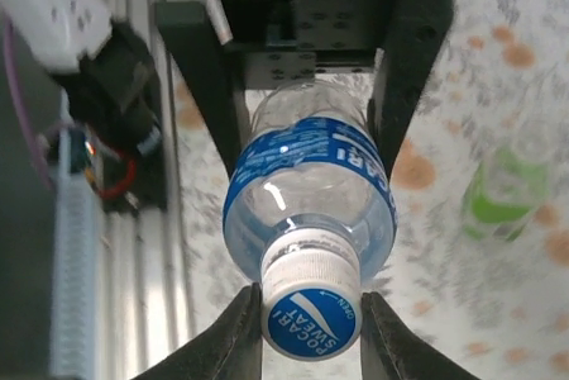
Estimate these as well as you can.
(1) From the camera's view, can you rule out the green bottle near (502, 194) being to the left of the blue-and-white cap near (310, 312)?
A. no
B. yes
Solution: B. yes
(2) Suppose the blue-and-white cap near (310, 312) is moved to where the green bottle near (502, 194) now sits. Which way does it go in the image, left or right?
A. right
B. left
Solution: A. right
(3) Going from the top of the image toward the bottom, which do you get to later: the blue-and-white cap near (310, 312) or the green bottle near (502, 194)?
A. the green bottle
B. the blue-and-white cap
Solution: B. the blue-and-white cap
